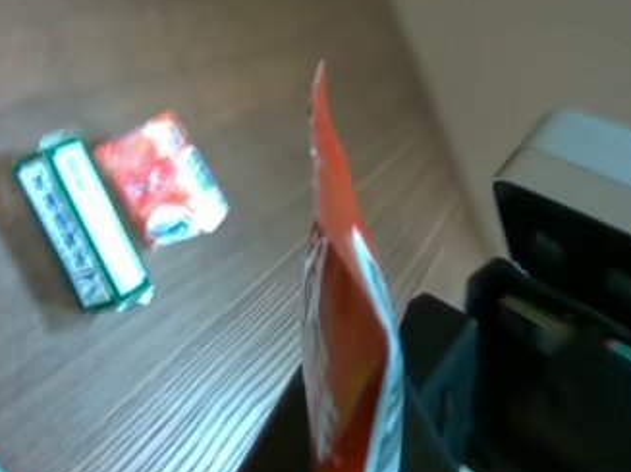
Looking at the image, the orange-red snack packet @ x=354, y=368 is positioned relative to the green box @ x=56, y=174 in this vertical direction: down.
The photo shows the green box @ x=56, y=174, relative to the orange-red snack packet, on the left.
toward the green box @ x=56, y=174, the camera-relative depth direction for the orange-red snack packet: farther
